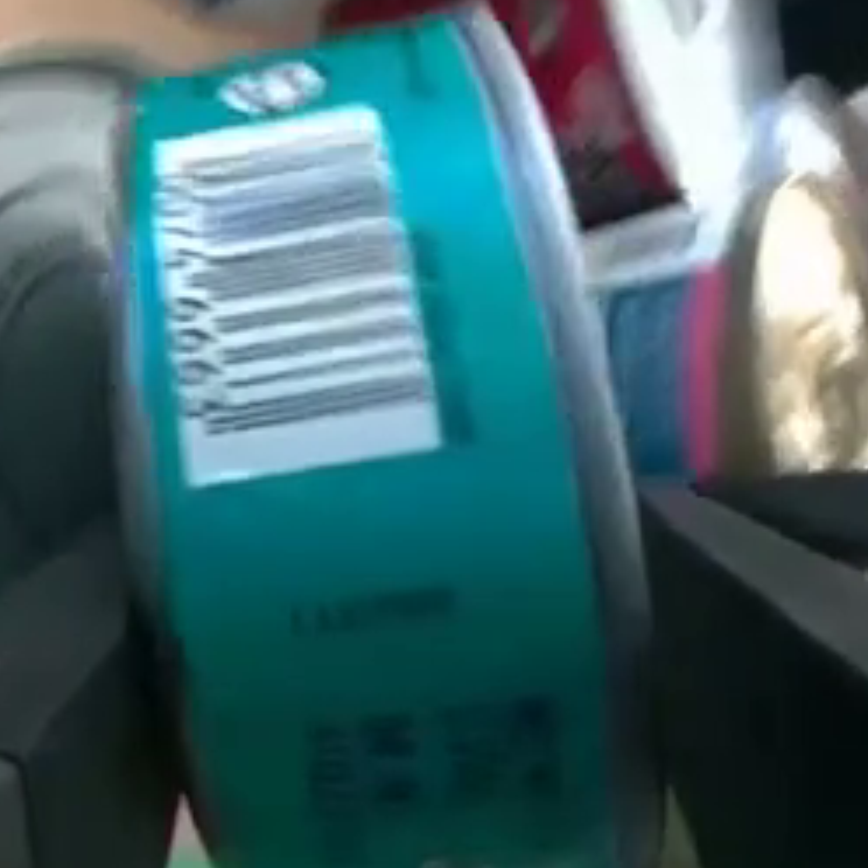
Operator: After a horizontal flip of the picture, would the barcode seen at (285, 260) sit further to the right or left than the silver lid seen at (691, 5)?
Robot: right
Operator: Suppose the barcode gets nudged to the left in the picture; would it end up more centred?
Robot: no
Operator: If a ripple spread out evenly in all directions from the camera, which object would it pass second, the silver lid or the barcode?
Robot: the silver lid
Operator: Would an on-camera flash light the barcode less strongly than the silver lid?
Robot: no
